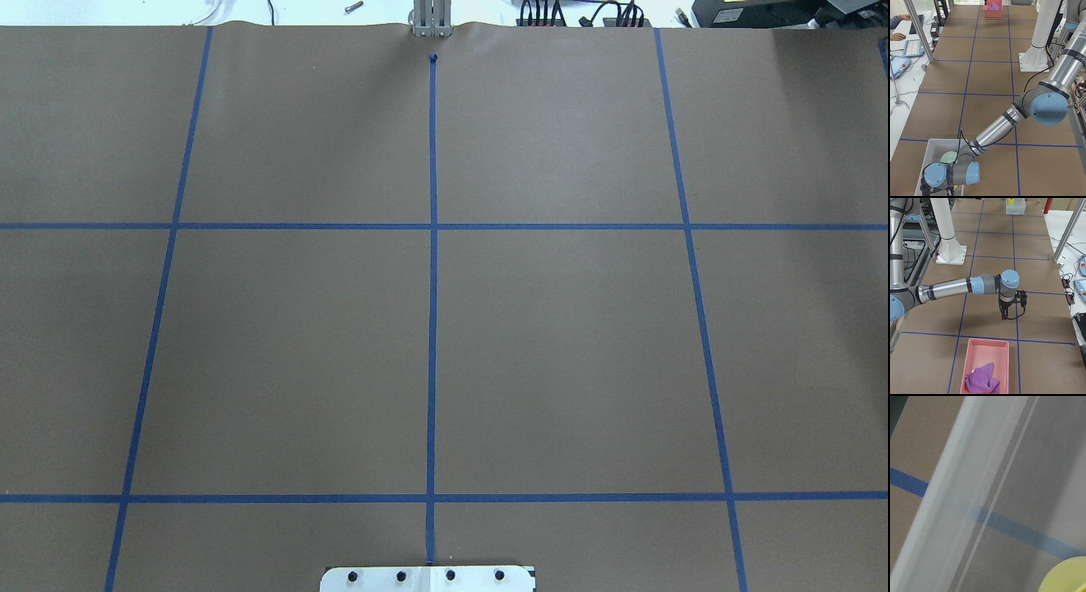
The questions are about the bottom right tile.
The estimated depth of the spot at pixel (980, 507) from the camera is 24.3 cm.
The spot at pixel (1057, 514) is at a depth of 23.7 cm.
Going straight from the spot at pixel (980, 507) to the spot at pixel (947, 514) covers 7.1 cm.
